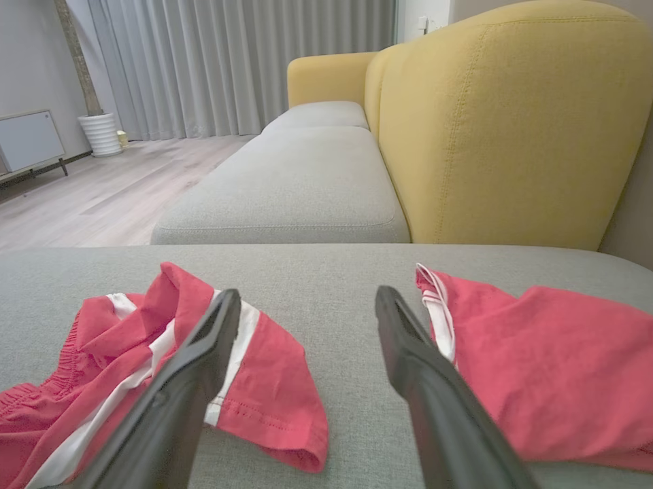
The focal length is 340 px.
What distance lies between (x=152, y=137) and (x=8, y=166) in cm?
196.7

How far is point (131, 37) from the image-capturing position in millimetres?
3426

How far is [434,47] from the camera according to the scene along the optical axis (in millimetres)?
693

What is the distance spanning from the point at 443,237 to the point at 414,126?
10.38 inches

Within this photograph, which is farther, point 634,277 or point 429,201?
point 429,201

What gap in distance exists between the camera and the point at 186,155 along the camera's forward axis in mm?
2939

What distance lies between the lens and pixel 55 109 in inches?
110.60

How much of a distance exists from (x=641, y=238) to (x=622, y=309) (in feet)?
1.124

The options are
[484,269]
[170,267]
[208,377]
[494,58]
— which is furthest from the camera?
[494,58]

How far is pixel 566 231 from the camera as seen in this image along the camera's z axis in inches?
23.07

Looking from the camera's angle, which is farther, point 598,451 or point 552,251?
point 552,251

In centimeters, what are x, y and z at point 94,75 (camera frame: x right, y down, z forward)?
(-237.0, -173.4, 333.9)

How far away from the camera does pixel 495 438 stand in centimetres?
6.0

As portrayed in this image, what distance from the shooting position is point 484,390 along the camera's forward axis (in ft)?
0.738

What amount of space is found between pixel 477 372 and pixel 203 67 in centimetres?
408.0

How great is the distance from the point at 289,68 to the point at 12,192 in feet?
7.430

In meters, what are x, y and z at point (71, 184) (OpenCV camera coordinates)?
(-1.857, -0.444, 2.325)

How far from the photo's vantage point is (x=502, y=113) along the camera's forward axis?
0.513 metres

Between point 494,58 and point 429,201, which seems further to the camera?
point 429,201

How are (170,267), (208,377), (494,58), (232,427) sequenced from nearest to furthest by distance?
1. (208,377)
2. (232,427)
3. (170,267)
4. (494,58)

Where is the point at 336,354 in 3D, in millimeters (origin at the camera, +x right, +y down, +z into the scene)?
(9, 97, 290)

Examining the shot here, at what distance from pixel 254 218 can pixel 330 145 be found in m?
0.596

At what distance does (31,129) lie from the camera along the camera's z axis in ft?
7.289
